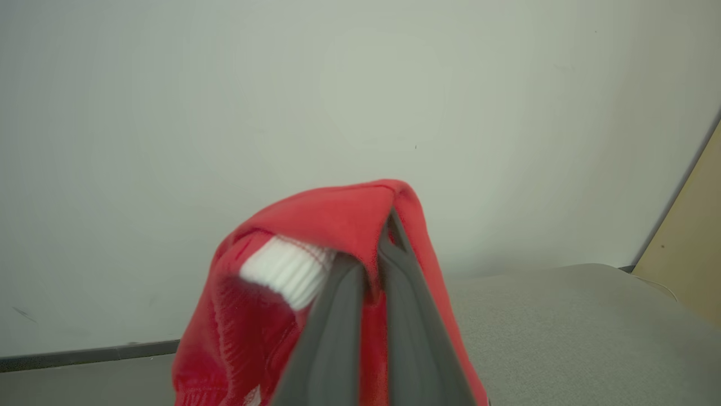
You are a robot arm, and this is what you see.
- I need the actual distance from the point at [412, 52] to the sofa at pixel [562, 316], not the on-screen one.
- 24.6 inches
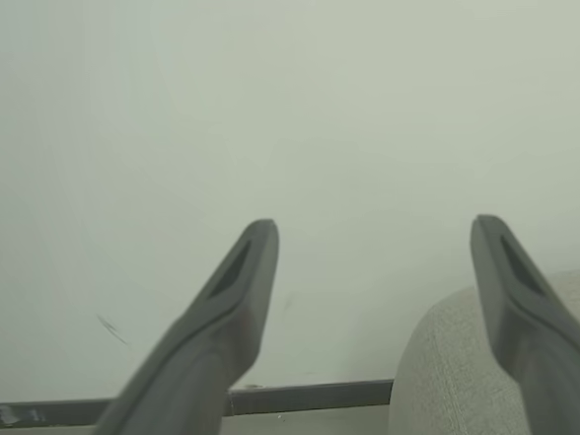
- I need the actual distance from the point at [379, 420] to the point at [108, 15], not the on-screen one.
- 27.6 inches
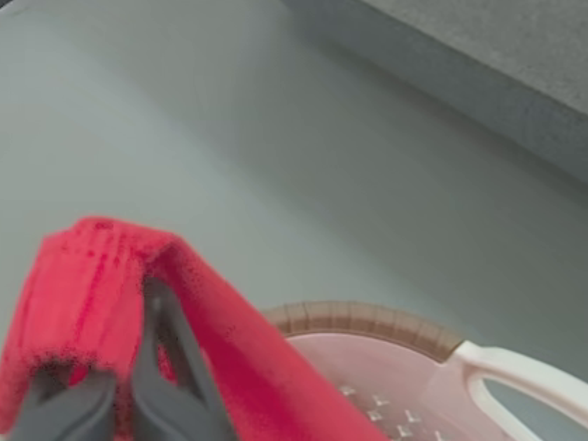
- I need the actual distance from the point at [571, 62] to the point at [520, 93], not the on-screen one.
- 1.5 inches
